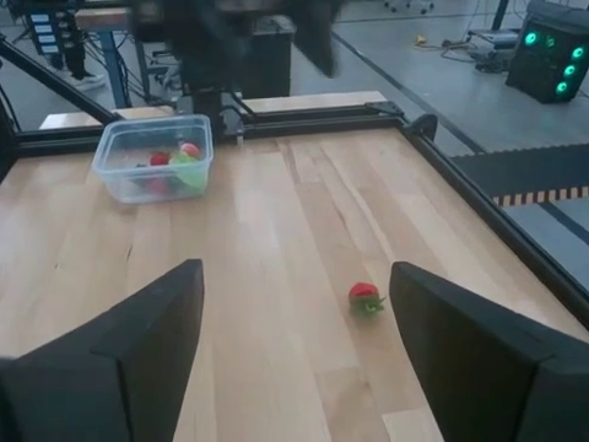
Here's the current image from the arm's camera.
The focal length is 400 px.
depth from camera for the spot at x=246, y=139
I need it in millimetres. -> 759mm
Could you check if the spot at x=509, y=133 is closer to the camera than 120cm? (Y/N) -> N
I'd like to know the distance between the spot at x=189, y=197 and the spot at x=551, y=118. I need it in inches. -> 124.3in
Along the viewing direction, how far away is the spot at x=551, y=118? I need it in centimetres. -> 296.3cm
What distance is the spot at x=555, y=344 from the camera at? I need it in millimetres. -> 67mm
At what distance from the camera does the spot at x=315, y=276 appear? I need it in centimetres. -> 48.3cm
